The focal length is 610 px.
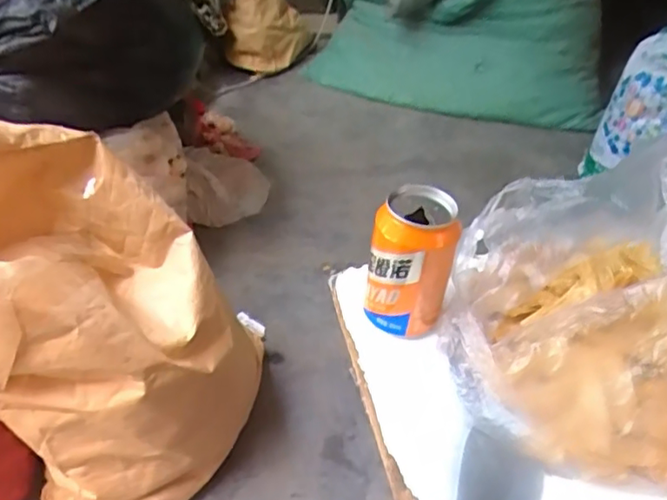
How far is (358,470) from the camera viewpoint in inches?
38.64

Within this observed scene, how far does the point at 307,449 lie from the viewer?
1.02 metres

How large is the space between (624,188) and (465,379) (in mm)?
238

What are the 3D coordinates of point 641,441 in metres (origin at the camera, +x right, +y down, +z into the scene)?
(0.206, 0.128, 0.408)

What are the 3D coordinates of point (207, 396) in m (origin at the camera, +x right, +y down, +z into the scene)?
(-0.167, 0.193, 0.804)

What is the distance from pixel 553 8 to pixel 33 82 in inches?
79.34

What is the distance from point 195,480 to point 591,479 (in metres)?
0.62

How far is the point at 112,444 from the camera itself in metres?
0.79

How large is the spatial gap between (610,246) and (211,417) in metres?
0.56

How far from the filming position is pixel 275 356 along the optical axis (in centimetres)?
119.7

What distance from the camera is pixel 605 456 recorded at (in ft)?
1.33

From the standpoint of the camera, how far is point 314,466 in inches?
39.23

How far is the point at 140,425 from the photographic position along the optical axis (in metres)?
0.76

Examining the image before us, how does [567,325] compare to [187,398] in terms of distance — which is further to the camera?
[187,398]

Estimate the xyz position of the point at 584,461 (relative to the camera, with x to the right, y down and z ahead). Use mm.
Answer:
(169, 142, 410)

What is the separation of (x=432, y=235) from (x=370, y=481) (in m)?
0.64

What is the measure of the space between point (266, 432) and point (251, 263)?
50.4 cm

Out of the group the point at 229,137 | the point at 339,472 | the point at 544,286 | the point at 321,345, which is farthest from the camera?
the point at 229,137

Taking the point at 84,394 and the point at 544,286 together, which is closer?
the point at 544,286

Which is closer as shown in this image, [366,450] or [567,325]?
[567,325]

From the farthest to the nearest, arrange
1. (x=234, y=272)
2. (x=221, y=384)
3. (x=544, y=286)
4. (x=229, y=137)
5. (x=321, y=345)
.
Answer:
1. (x=229, y=137)
2. (x=234, y=272)
3. (x=321, y=345)
4. (x=221, y=384)
5. (x=544, y=286)

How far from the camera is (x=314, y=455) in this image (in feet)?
3.33

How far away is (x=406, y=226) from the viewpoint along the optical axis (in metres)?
0.46
